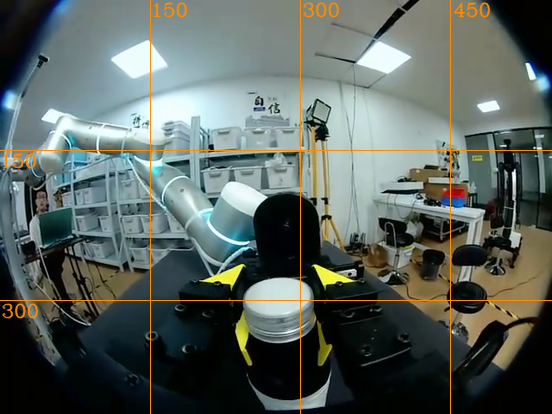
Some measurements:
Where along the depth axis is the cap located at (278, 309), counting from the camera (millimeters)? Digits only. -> 76
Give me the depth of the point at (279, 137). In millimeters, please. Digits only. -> 1799
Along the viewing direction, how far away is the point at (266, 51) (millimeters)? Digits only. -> 1581
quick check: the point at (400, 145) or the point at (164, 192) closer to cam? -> point at (164, 192)
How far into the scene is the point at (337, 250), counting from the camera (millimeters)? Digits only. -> 626
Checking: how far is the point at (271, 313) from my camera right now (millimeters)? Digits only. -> 74
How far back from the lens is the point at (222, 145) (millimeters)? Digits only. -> 1687
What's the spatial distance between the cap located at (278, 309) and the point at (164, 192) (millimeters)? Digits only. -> 431
